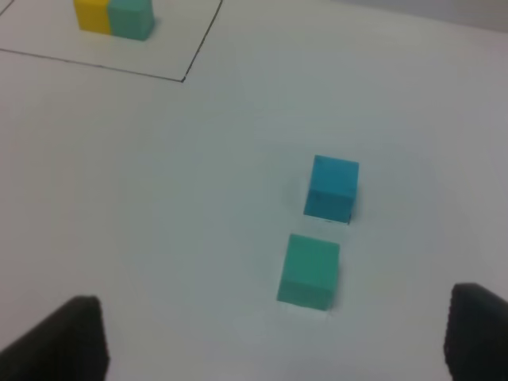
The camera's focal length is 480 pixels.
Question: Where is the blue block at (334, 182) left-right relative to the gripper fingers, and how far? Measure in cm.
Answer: 7.1cm to the right.

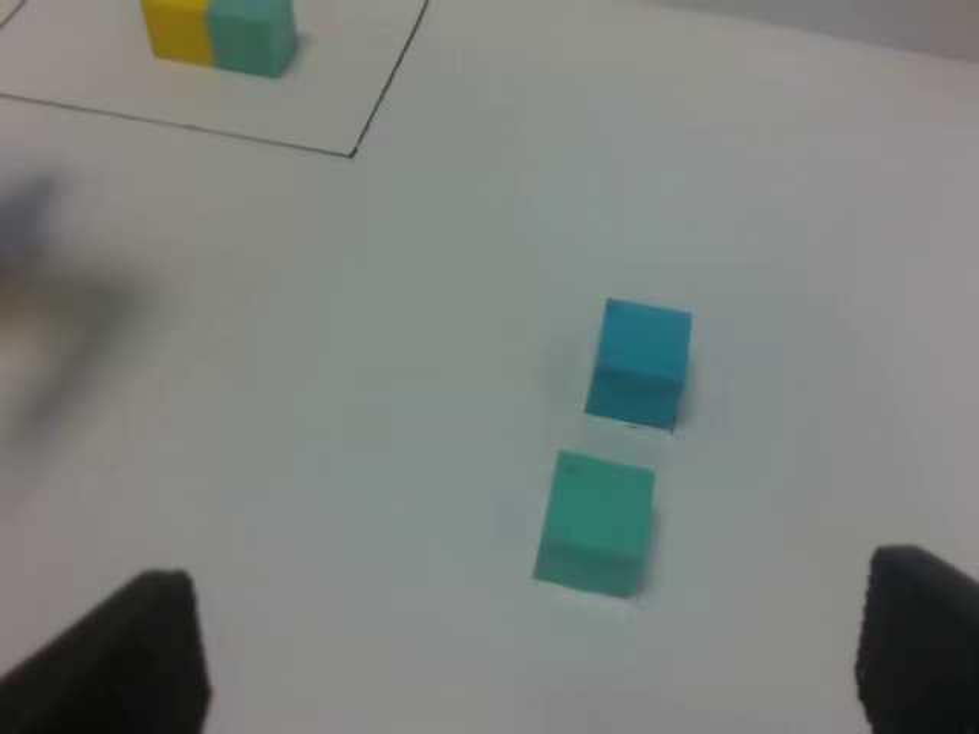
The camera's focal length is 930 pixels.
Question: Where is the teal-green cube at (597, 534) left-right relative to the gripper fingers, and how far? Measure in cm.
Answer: 4.2cm to the right.

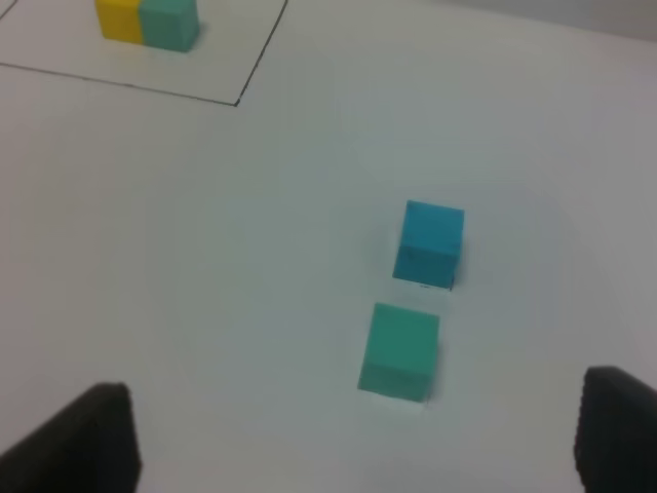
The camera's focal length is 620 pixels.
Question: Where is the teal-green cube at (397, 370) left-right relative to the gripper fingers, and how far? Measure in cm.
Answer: 4.0cm to the right.

